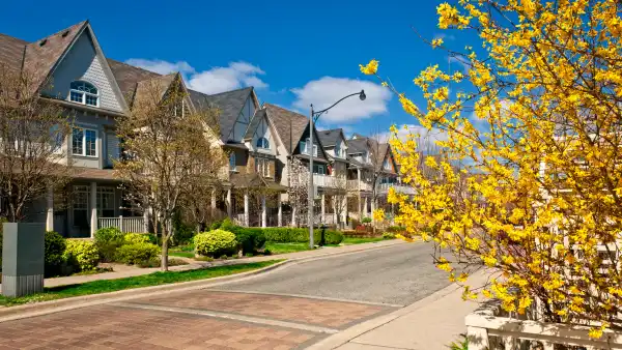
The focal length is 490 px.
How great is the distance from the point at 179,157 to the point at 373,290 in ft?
24.2

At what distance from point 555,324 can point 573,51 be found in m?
2.19

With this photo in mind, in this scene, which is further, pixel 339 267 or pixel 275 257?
pixel 275 257

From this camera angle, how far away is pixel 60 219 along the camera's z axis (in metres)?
25.2

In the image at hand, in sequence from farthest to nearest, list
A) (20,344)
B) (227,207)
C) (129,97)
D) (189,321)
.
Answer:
(227,207), (129,97), (189,321), (20,344)

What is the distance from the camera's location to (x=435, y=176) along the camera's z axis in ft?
16.2

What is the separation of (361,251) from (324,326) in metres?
17.4

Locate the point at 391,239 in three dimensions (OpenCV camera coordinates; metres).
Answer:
(5.73, 4.62, 34.72)

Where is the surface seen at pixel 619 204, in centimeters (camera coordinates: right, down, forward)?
(217, 21, 343)

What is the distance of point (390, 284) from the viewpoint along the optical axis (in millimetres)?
13797

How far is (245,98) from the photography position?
38.7 m

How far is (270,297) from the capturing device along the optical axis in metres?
11.5

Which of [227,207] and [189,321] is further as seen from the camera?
[227,207]

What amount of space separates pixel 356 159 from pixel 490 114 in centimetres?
5258

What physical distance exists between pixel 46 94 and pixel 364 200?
35.9m

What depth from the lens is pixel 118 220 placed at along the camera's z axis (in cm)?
2572

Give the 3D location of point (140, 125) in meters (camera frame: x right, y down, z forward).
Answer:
(-5.59, -1.61, 15.96)

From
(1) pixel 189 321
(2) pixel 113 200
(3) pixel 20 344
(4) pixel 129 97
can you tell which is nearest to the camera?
(3) pixel 20 344

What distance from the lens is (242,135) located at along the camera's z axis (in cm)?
3803

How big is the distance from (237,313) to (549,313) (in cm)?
634

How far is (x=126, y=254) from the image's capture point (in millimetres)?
18203

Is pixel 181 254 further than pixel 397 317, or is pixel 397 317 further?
pixel 181 254

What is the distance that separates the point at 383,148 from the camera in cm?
6072
